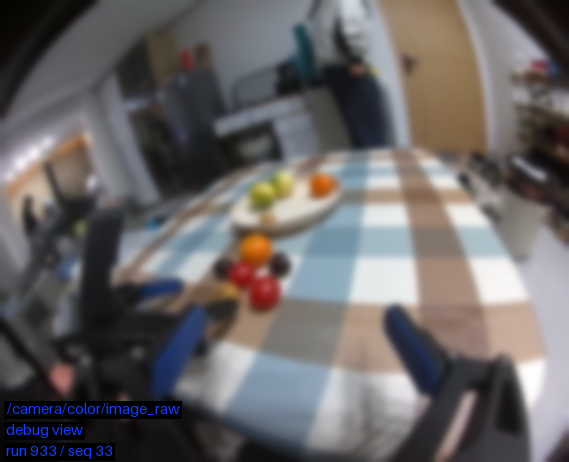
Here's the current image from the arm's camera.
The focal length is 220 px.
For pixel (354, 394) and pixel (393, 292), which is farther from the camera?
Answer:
Pixel (393, 292)
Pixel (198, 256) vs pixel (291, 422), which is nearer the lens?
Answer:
Pixel (291, 422)
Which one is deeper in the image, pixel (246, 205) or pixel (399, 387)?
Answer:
Pixel (246, 205)
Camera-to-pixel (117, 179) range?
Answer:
Around 2.552 meters
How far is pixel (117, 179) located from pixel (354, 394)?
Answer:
Around 3.992 meters
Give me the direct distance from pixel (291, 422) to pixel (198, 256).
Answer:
Around 0.283 meters
